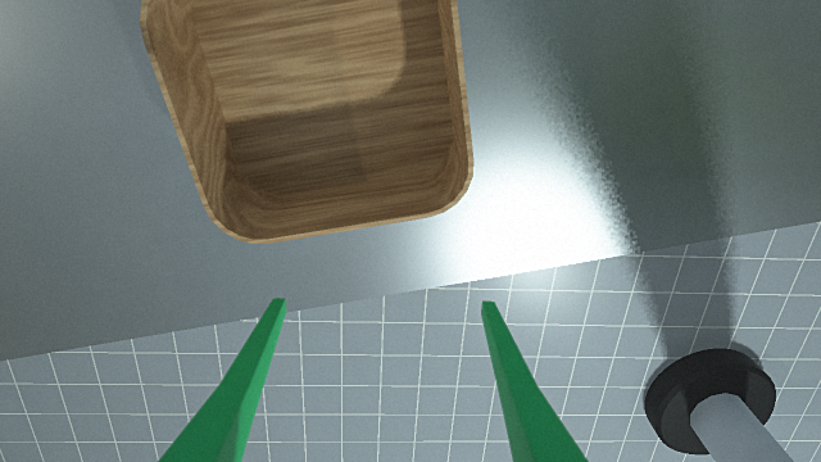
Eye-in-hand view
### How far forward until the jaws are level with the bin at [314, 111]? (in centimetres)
Approx. 14cm

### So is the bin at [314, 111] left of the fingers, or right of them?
Left

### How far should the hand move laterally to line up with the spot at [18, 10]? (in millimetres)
186mm to the left

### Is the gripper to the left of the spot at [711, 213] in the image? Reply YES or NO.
YES

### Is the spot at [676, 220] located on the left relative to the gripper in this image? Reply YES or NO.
NO

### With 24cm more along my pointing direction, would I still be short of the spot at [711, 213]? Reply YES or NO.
NO

